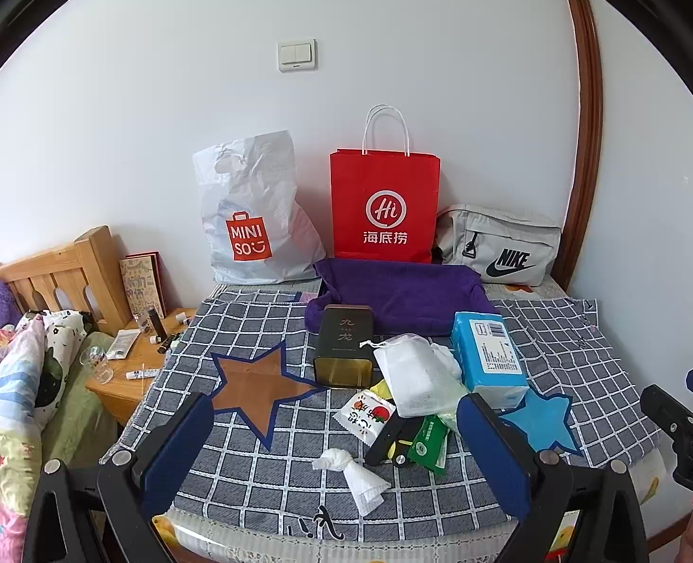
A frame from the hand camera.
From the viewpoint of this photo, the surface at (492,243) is 61.8 centimetres away.
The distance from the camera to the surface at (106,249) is 68.5 centimetres.
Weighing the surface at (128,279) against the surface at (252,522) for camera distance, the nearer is the surface at (252,522).
